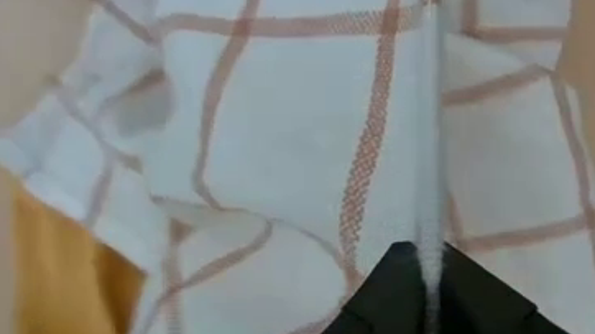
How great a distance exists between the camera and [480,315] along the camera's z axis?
69 mm

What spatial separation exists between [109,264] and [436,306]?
0.239 metres

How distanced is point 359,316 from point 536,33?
9.27 inches

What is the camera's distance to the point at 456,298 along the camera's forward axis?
0.249ft

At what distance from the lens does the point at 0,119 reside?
345 mm

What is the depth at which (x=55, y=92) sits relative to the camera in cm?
33.2

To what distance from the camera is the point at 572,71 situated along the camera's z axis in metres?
0.261

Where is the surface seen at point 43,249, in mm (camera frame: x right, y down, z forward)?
(-137, 45, 304)

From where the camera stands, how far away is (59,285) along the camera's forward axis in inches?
11.62

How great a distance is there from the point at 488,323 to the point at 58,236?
0.281 m

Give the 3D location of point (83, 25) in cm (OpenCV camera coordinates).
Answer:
(-13.2, -8.7, 34.7)

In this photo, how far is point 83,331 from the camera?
11.20 inches

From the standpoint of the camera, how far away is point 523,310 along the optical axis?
7.1cm

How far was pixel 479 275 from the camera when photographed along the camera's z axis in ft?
0.275

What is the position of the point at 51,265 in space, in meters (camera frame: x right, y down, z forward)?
(-0.131, 0.053, 0.300)
